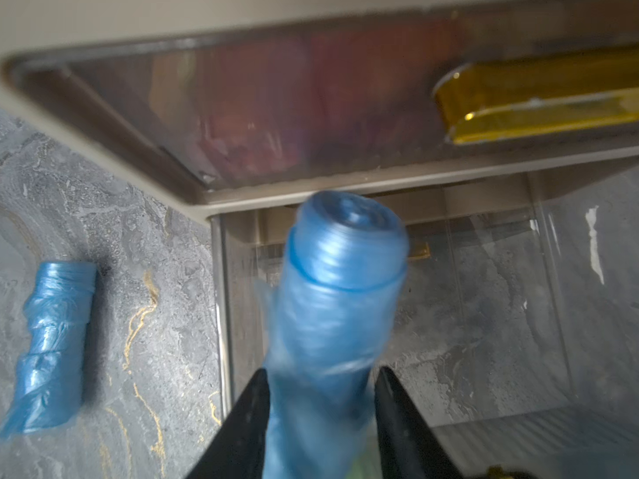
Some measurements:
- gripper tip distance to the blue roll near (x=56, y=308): 9.1 inches
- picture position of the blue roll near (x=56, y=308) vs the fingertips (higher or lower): higher
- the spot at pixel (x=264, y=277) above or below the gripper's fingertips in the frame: above
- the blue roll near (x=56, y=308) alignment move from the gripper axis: left 7.8 inches; down 2.5 inches
